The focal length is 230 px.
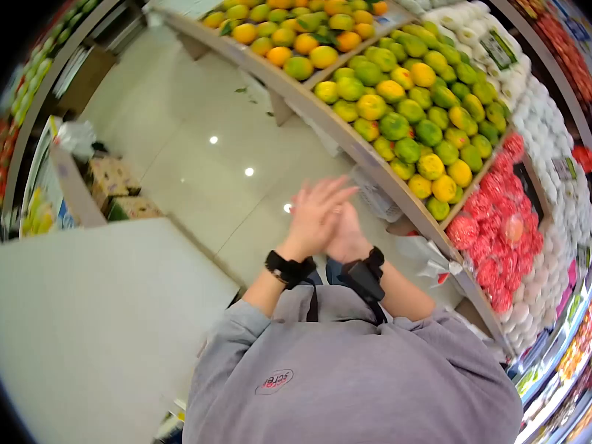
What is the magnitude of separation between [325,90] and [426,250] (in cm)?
63.7

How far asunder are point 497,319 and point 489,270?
305 millimetres

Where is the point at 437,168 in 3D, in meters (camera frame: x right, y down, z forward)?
(0.376, -0.152, 0.515)

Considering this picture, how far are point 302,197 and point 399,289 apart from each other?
22.8 cm

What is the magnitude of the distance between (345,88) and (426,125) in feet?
0.792

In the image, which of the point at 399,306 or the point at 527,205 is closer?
the point at 399,306

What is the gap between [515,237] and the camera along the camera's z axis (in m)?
0.487

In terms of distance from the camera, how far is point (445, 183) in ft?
1.733

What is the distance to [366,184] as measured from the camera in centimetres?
107.4

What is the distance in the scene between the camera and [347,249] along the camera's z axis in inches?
12.91

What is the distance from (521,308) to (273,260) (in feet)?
3.548

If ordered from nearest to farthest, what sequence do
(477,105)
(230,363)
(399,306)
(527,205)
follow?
(230,363)
(399,306)
(477,105)
(527,205)

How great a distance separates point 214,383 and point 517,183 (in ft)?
3.328

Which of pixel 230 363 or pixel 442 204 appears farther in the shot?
pixel 442 204

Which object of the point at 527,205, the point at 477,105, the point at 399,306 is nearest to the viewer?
the point at 399,306

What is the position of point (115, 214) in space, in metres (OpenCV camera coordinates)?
(-0.975, -0.063, 0.939)

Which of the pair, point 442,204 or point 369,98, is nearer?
point 369,98

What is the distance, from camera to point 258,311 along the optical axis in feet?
1.130

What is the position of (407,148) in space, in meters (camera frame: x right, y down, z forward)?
(0.286, -0.197, 0.520)

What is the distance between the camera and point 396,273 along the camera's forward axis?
320 millimetres

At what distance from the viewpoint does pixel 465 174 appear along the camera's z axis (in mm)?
517

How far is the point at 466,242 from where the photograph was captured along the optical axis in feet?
1.791

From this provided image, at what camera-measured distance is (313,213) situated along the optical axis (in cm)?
37.1
